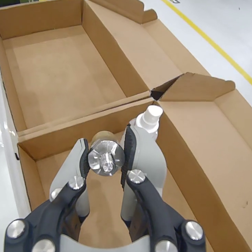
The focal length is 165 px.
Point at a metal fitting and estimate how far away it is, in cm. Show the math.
Position in the image: (103, 161)
Edges: (106, 139), (106, 176)
Size in the image = 176 - 139 = 37 px
Actual size ≈ 2.6 cm
Depth = focal length × actual size / size in the image = 165 × 2.6 / 37 = 11.6 cm
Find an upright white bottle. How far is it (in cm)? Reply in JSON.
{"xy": [149, 118], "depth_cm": 16.5}
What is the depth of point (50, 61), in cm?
36.4
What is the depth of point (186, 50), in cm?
46.0
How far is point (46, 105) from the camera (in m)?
0.313
